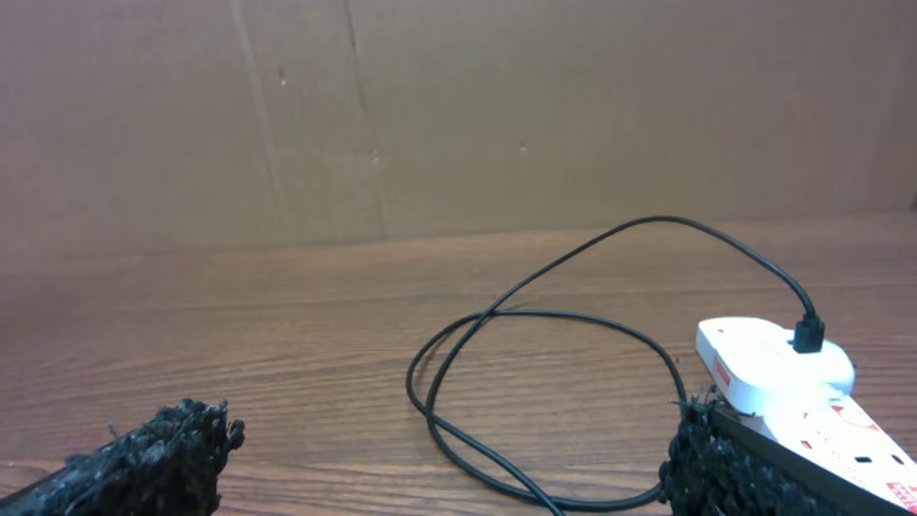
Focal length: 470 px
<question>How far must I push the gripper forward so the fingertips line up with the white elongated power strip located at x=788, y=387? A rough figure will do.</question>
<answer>0.14 metres</answer>
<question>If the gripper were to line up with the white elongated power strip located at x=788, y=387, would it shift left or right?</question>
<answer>right</answer>
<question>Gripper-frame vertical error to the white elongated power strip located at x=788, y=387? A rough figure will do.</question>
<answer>down by 0.11 metres</answer>
